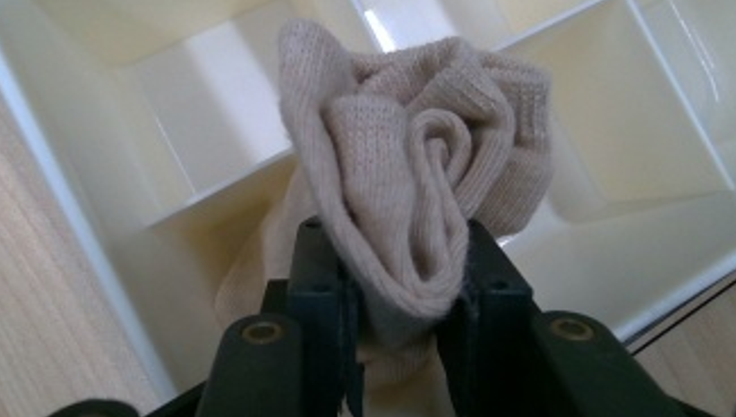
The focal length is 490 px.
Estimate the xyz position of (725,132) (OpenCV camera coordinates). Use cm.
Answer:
(12.6, -2.7, 18.0)

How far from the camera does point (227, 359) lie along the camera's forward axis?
0.061 meters

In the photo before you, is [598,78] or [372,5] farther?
[372,5]

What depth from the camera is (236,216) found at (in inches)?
5.87

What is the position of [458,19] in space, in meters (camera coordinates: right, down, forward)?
(0.031, -0.064, 0.170)

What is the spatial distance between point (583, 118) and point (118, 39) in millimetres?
142

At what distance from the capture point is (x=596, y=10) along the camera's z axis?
13.1 centimetres

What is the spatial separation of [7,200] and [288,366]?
0.433ft

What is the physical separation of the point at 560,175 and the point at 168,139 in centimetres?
12.9

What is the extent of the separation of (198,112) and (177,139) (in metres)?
0.011

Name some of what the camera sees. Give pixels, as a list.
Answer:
- rolled beige sock (420, 162)

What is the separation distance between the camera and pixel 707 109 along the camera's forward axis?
180 mm

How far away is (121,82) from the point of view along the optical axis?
15.1 centimetres

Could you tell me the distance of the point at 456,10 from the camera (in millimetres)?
170

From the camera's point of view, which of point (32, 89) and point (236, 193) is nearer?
point (32, 89)

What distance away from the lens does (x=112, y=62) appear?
146mm

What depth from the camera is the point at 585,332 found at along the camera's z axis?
0.069 m

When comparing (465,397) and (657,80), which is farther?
(657,80)
